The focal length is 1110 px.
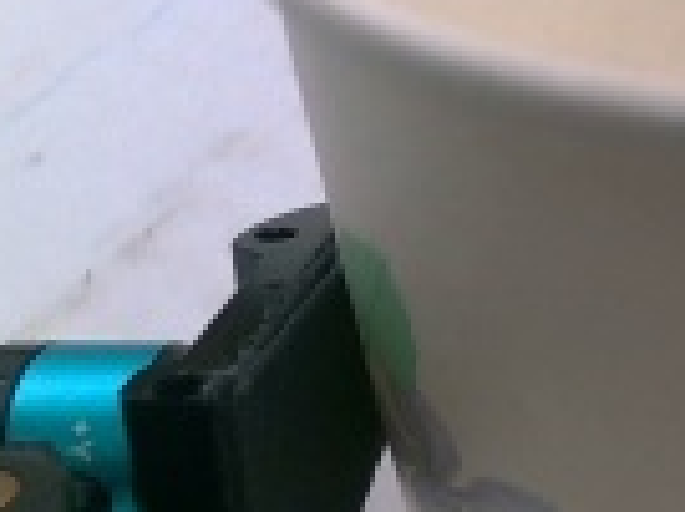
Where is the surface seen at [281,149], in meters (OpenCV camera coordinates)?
(-0.009, -0.017, 0.183)

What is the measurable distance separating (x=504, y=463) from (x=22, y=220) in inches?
5.01

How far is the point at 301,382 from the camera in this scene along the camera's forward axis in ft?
0.275

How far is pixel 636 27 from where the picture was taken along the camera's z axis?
9.2 centimetres

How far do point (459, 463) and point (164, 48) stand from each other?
145 mm

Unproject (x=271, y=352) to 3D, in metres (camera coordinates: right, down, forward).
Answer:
(-0.005, 0.007, 0.080)

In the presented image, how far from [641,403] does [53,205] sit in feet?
0.454

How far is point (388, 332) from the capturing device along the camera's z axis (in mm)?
74

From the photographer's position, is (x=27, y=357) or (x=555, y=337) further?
(x=27, y=357)

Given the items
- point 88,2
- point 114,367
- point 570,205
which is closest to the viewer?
point 570,205

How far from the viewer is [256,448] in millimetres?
78

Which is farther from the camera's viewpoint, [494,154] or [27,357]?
[27,357]

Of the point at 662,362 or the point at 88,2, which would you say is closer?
the point at 662,362

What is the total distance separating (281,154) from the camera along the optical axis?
0.599 feet

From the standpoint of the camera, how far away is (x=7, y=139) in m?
0.195

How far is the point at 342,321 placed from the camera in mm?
90

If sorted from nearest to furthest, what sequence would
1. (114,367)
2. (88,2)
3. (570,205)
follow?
(570,205), (114,367), (88,2)

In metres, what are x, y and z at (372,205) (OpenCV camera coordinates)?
(0.002, -0.003, 0.066)

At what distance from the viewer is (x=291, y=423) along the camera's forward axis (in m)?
0.082

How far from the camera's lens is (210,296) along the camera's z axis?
0.165 m

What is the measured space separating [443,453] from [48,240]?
4.50 inches

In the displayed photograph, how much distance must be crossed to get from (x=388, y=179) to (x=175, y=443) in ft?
0.085

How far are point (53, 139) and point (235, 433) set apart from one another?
0.418 ft
